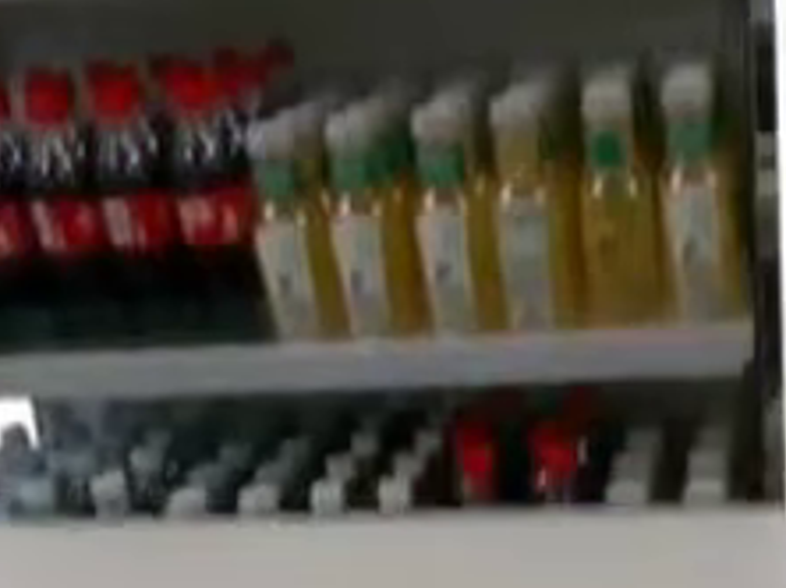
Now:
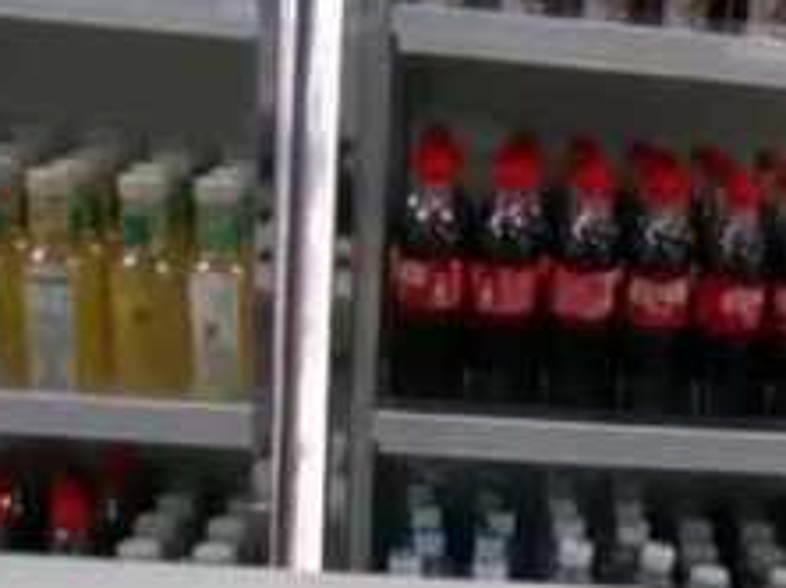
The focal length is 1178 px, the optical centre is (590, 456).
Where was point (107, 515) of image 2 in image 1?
[580, 459]
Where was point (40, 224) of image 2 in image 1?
[507, 160]
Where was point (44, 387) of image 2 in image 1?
[523, 330]
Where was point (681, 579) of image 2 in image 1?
out of view
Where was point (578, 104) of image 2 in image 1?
out of view
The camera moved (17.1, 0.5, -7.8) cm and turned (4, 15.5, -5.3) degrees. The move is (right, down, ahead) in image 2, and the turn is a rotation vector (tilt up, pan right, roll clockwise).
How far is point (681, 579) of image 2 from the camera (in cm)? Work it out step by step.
Same point in image 1: out of view, so can't triangulate
Estimated depth ≈ 119.1 cm
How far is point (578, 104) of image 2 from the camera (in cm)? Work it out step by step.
Same point in image 1: out of view, so can't triangulate
Estimated depth ≈ 133.3 cm
